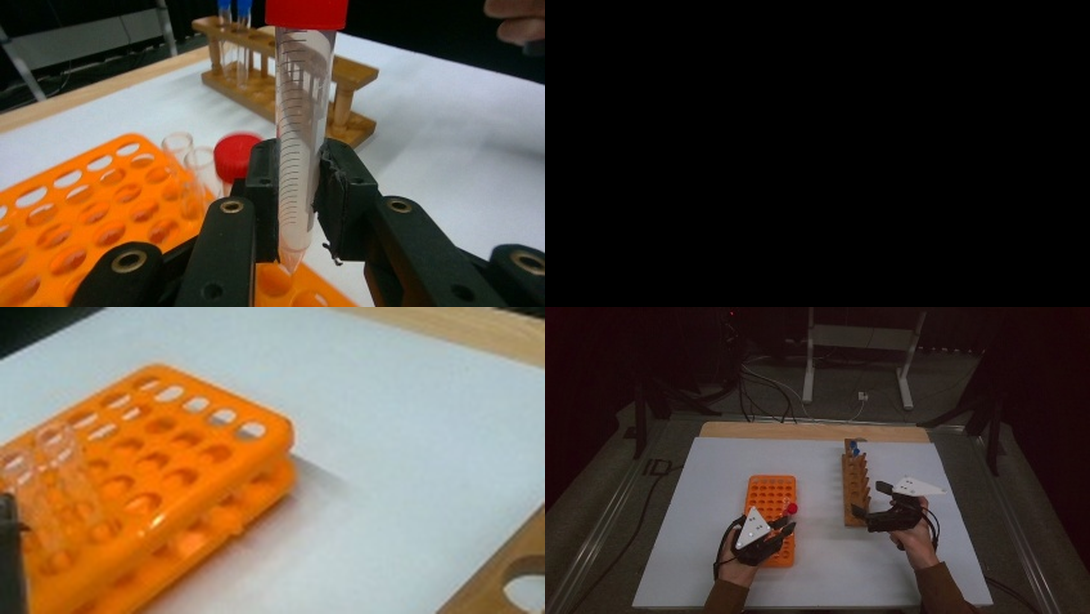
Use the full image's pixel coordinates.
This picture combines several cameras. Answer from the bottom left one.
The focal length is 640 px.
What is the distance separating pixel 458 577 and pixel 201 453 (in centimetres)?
13.6

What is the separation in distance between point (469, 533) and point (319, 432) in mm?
121

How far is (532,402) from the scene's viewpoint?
39.0 cm

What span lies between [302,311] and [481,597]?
397 mm

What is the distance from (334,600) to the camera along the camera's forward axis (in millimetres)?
293

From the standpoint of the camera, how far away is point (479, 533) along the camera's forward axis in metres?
0.313

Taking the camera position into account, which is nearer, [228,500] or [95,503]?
[95,503]

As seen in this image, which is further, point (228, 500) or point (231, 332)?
point (231, 332)

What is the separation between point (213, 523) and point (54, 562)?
3.12 inches

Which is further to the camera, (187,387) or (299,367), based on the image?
(299,367)

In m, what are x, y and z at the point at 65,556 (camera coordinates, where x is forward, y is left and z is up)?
(0.268, 0.087, -0.040)

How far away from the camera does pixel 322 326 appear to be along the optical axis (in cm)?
51.1

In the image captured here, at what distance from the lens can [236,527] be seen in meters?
0.318

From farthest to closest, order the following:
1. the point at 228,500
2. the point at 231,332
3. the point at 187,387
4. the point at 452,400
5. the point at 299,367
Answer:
the point at 231,332 → the point at 299,367 → the point at 452,400 → the point at 187,387 → the point at 228,500

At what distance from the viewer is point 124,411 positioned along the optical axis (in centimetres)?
35.9

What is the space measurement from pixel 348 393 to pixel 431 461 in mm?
90

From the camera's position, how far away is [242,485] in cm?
32.8

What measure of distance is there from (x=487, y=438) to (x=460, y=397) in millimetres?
47

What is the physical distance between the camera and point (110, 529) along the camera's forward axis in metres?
0.279

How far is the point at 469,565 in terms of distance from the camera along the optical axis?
298mm

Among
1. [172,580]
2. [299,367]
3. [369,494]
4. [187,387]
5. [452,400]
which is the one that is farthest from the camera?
[299,367]

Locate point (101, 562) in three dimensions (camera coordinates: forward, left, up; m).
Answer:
(0.267, 0.071, -0.043)

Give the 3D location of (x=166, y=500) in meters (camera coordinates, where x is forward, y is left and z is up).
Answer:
(0.293, 0.048, -0.018)
